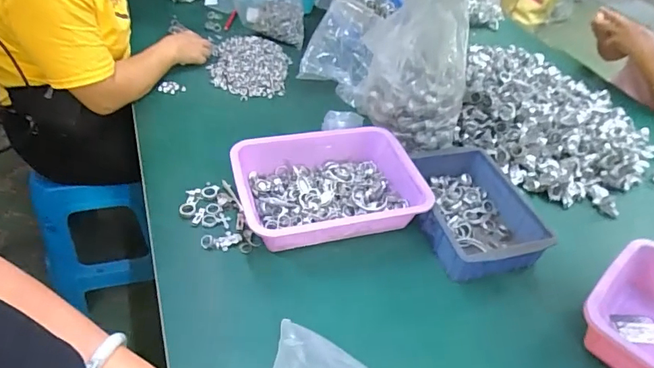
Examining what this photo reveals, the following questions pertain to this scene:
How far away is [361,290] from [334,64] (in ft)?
2.03

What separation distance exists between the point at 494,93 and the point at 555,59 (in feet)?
1.09

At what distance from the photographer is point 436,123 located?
2.779ft

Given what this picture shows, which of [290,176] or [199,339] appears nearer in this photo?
[199,339]

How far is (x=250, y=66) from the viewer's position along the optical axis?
1067mm

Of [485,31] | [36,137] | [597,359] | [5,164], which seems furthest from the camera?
[5,164]

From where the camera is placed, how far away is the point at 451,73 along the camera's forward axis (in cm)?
85.1

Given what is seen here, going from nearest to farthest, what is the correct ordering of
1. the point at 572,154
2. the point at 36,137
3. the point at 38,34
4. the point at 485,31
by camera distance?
the point at 38,34
the point at 572,154
the point at 36,137
the point at 485,31

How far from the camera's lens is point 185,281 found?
684 millimetres

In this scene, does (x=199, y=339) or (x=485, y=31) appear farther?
(x=485, y=31)

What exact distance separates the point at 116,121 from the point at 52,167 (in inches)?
9.64

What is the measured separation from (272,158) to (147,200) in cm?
22.2

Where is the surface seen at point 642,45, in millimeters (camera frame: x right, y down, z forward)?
(789, -347, 1120)

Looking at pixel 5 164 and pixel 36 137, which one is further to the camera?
pixel 5 164

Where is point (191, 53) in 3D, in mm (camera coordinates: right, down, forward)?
(-317, -304, 1052)

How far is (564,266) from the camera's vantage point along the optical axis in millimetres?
767

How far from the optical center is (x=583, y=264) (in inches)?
30.43

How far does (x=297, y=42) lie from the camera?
3.986ft

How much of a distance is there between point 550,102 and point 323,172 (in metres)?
0.56

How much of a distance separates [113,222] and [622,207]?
141.0cm

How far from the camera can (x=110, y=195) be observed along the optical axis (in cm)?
112.5

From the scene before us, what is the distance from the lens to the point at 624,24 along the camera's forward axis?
111.4cm

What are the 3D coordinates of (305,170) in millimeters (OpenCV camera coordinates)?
(-38, -25, 812)
